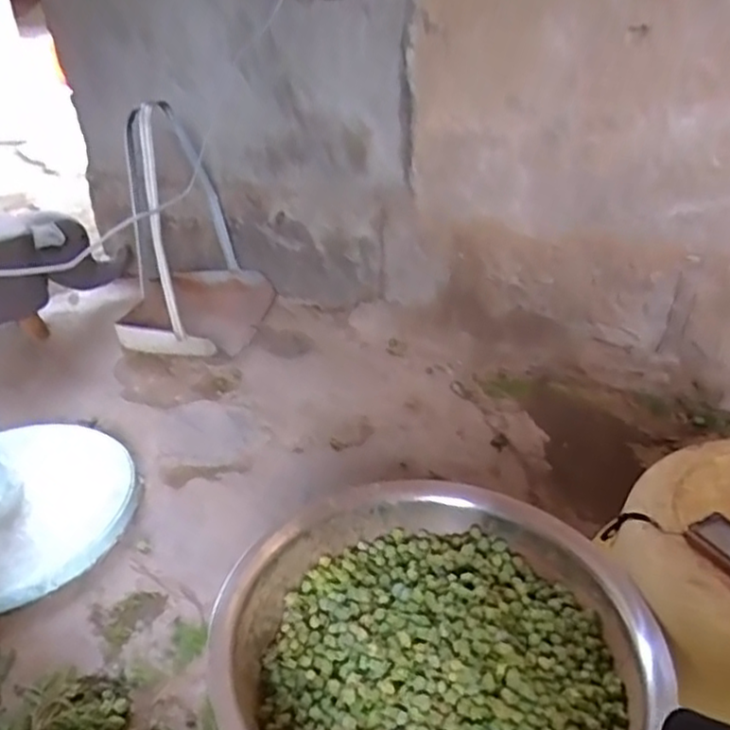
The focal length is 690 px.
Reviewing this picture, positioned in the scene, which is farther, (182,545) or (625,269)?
(625,269)

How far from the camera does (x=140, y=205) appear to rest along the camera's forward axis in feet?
4.686

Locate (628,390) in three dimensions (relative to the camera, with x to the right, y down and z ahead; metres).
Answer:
(0.477, 0.045, 1.245)

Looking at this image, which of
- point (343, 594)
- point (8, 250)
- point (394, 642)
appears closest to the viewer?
point (394, 642)

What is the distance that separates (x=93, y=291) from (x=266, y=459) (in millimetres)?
820

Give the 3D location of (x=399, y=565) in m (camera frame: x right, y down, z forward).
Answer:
(0.044, 0.254, 0.868)

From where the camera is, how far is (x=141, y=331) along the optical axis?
4.699 feet

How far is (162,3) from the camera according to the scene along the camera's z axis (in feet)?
4.595

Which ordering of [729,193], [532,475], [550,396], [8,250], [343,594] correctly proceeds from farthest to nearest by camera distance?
[8,250]
[550,396]
[532,475]
[729,193]
[343,594]

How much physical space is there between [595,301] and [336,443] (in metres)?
0.527

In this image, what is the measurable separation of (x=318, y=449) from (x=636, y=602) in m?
0.613

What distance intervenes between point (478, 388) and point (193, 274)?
0.763m

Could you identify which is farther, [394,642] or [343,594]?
[343,594]

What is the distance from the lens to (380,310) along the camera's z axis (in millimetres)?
1492

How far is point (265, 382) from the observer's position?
1.389 metres

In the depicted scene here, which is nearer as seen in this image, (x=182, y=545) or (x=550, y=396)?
(x=182, y=545)

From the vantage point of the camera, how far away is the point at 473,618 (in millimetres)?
746

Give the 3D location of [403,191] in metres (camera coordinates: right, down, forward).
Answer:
(0.080, -0.360, 1.428)

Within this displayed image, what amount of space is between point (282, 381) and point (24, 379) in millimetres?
535

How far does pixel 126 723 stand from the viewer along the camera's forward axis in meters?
0.789

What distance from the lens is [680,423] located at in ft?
3.817

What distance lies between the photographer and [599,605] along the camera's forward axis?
78.8 centimetres

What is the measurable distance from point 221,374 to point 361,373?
0.298 m
